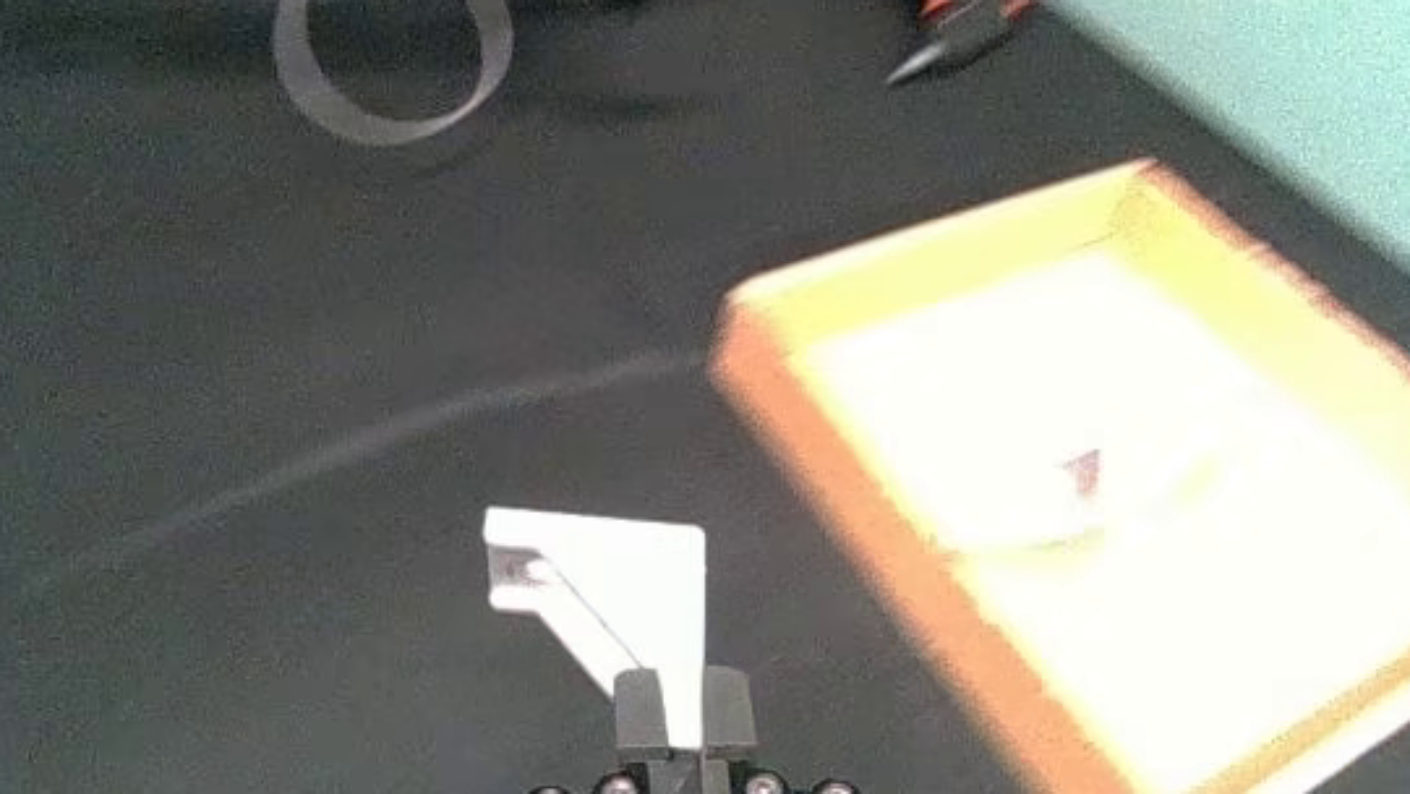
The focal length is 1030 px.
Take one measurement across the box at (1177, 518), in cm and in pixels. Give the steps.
Physical size: about 20.3 cm
Edge pixels: (953, 218), (1355, 756)
Apparent size = sqrt((1355 - 953)^2 + (756 - 218)^2) = 672 px
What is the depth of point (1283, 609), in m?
0.32
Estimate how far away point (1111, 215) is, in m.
0.43
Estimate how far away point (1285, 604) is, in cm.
32.3
